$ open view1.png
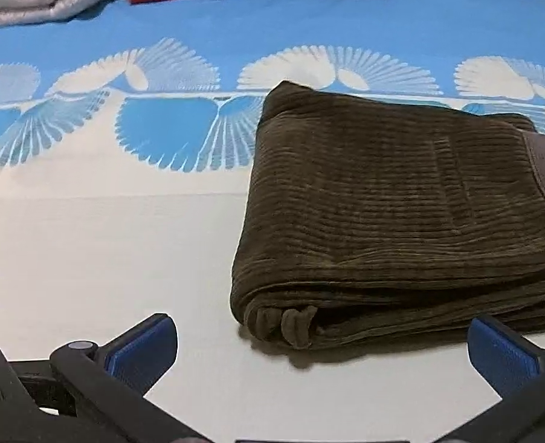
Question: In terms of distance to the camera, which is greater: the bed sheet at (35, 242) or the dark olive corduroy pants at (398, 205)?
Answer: bed sheet

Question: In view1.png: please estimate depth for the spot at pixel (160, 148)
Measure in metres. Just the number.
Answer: 0.488

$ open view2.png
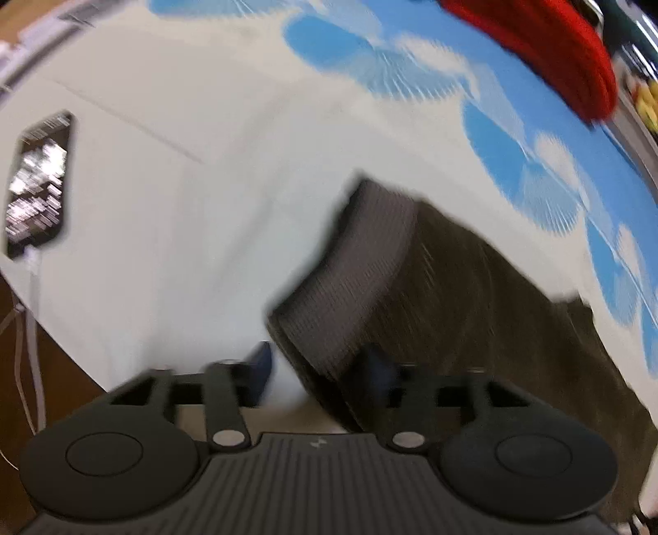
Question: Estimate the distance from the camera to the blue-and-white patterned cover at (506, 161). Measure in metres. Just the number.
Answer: 0.353

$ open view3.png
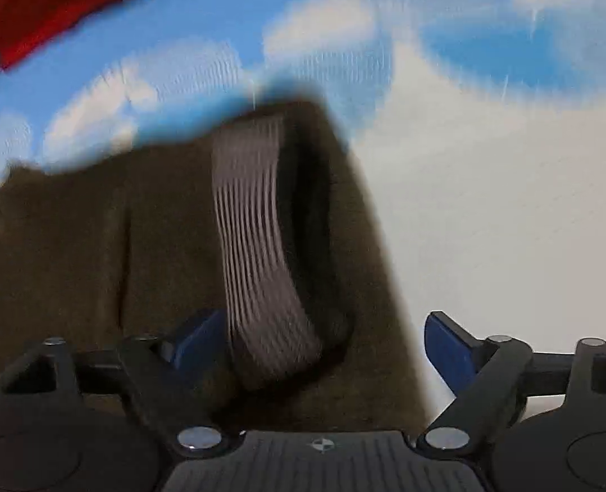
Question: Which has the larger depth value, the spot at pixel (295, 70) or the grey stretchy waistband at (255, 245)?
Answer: spot at pixel (295, 70)

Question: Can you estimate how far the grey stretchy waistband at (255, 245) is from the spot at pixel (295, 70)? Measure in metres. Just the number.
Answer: 0.266

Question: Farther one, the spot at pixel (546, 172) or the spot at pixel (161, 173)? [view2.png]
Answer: spot at pixel (546, 172)

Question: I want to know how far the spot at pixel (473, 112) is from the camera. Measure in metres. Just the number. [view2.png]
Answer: 0.364

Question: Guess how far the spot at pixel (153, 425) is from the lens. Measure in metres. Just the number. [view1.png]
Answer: 0.070

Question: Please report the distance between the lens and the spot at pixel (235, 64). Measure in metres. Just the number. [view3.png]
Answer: 0.423

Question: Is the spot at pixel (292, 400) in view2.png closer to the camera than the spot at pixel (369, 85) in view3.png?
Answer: Yes

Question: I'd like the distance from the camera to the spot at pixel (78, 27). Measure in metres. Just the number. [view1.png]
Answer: 0.779

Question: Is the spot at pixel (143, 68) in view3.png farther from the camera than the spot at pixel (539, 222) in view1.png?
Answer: Yes

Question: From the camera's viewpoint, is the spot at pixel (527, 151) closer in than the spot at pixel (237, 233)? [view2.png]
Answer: No

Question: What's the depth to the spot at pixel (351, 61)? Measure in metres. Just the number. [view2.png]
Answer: 0.329

